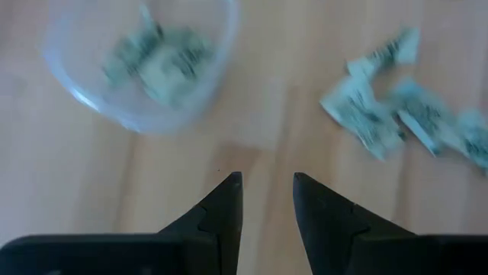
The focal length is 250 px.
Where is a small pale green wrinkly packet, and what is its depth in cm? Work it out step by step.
Pixel: (363, 115)
Opposite edges: (336, 85), (397, 146)
Apparent size = sqrt((397 - 336)^2 + (146 - 85)^2) = 86 px
True size ≈ 5.9 cm
Depth = focal length * true size / apparent size = 250 * 5.9 / 86 = 17.2 cm
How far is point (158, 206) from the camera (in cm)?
16.9
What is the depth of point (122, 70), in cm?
17.2
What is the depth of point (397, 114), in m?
0.164
